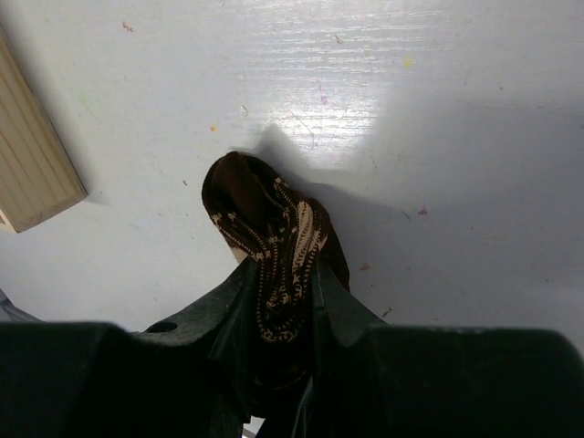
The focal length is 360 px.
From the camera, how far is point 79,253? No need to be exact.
Roughly 32 cm from the viewpoint.

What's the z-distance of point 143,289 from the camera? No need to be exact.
I'd say 29 cm.

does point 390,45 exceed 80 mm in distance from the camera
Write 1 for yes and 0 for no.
1

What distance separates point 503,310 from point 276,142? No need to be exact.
approx 11 cm

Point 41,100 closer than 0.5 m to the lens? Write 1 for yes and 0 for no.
1

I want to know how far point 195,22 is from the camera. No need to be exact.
I'd estimate 14 cm.

